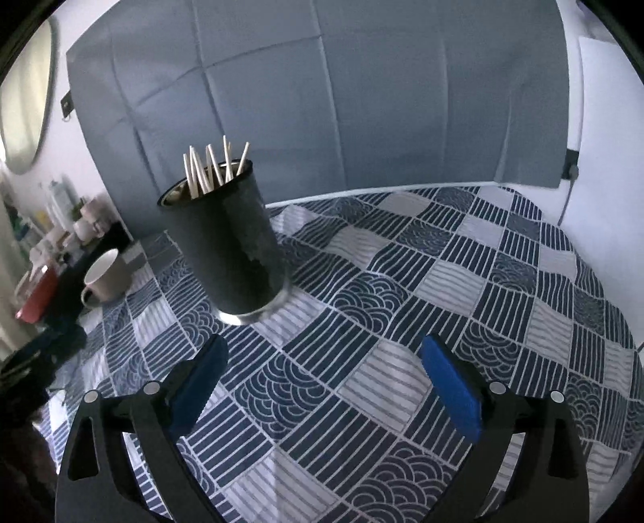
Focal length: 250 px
Check whether the distance from the camera to the point at (286, 259) exceeds 0.7 meters. Return JSON.
=> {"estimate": false}
Where along the depth axis is the point at (244, 432), counting from the camera (meters)? Round it. Return JSON.
=> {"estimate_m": 0.19}
how far apart the point at (259, 254) and the point at (347, 151)
Measure in meters. Round it. Return JSON.
=> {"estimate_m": 0.28}
Taking 0.9 meters as the threshold, is the point at (232, 152) beyond it from the camera? Return JSON.
=> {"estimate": false}
For this image, determine the depth of the point at (259, 254). Measure in meters. Round it. Return JSON.
=> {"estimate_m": 0.26}
Say the depth of the point at (278, 308). Measure in meters. Round it. Return JSON.
=> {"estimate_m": 0.30}
